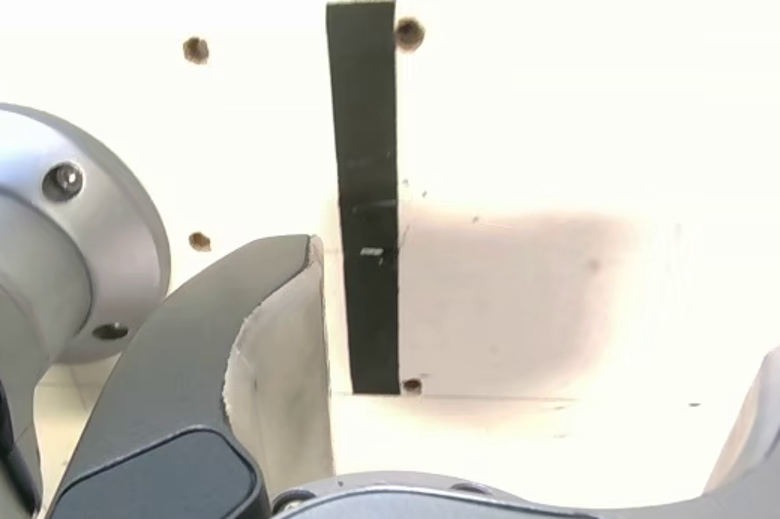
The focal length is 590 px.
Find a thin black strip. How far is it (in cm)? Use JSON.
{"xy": [357, 26], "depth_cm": 17.0}
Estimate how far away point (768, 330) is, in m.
0.210
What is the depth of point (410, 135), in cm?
18.6
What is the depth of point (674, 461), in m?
0.250
